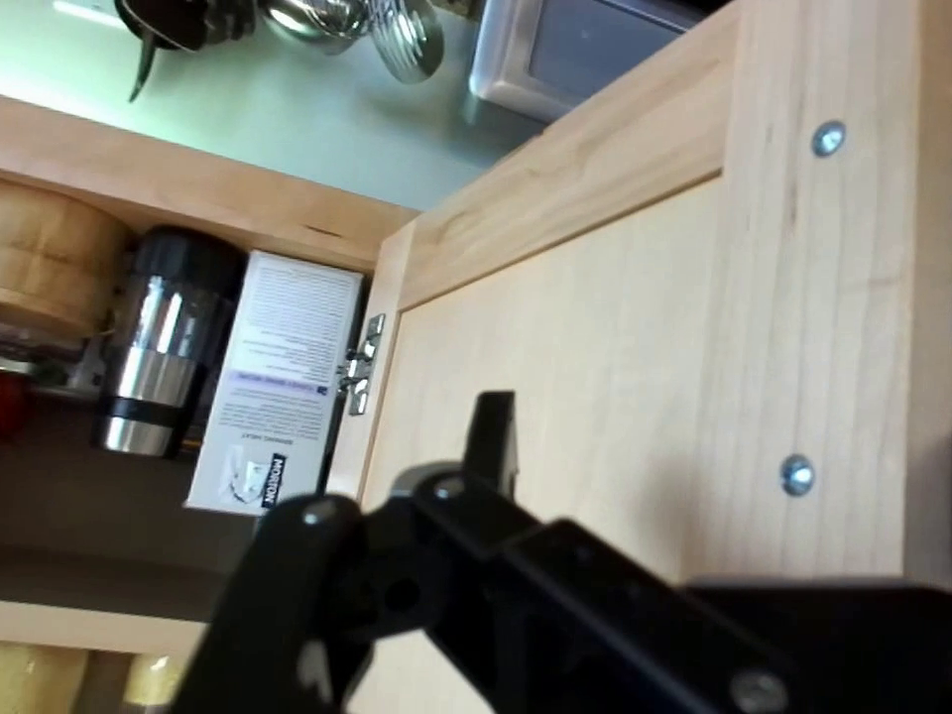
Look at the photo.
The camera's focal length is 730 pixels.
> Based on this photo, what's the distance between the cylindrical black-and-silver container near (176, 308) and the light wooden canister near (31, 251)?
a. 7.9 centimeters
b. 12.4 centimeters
a.
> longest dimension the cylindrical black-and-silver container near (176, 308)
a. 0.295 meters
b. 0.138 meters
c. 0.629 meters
b.
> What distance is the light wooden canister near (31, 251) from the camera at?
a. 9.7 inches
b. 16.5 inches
b.
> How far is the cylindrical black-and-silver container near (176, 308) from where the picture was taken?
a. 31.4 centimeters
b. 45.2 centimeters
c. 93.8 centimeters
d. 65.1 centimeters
b.
